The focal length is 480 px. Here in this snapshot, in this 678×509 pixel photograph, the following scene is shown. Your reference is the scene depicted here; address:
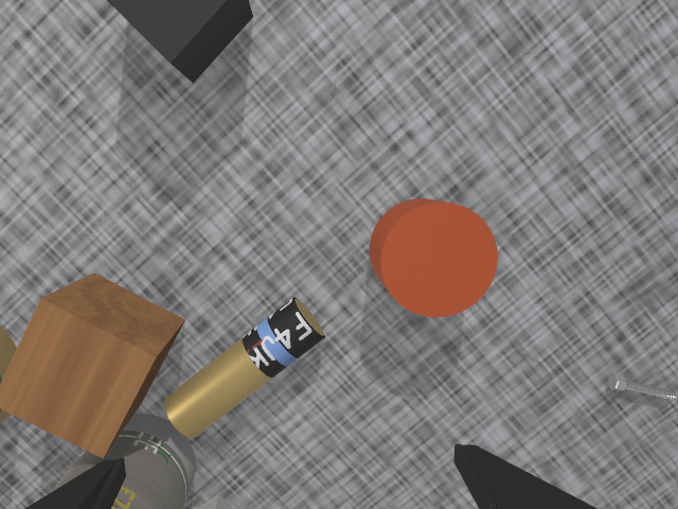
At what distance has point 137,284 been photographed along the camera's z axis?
0.200 metres

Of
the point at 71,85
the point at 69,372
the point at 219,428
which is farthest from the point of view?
the point at 219,428

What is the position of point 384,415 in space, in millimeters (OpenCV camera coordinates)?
(20, 72, 219)

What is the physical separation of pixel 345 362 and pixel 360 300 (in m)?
0.029

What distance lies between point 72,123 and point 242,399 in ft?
0.432

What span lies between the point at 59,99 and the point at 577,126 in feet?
0.690

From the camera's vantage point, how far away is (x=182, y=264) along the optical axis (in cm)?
20.0

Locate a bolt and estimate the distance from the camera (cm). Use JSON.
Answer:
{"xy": [642, 388], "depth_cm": 22.1}

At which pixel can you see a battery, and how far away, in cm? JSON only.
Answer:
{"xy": [243, 368], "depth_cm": 18.8}

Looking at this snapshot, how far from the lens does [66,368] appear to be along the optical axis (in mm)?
160

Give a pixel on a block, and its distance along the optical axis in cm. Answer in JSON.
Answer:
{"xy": [87, 362], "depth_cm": 16.0}

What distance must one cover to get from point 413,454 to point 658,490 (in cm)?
11.5

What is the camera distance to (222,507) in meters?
0.214

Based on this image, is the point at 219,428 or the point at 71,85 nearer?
the point at 71,85

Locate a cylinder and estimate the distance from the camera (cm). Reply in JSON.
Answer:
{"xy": [433, 256], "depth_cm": 17.9}

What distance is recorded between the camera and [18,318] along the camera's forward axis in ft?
0.650

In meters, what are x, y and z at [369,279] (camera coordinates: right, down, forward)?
(0.013, 0.011, 0.208)

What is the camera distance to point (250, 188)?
0.649ft

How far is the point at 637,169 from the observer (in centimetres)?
21.0

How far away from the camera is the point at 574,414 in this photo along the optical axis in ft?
0.741
